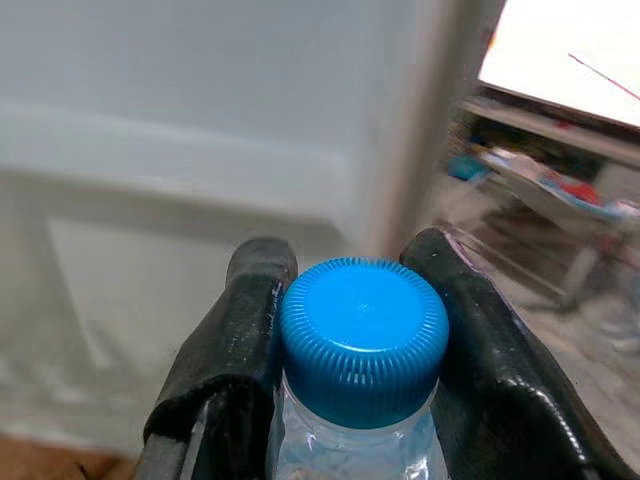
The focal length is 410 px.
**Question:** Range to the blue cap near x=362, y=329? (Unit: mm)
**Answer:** Approximately 67 mm.

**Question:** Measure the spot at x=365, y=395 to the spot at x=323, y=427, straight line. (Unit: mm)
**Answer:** Approximately 14 mm.

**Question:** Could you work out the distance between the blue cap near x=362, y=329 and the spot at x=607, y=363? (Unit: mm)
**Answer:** Approximately 1129 mm.

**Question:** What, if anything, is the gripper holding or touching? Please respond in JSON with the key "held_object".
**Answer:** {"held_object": "clear plastic bottle with a blue cap"}

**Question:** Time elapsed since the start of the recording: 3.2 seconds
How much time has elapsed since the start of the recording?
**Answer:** The time elapsed since the start of the recording is 3.2 seconds.

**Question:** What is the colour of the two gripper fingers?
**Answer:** The two gripper fingers are black.

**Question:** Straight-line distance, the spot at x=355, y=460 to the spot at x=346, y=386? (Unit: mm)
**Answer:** Approximately 29 mm.

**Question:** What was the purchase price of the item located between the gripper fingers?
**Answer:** The purchase price cannot be determined from the photo.

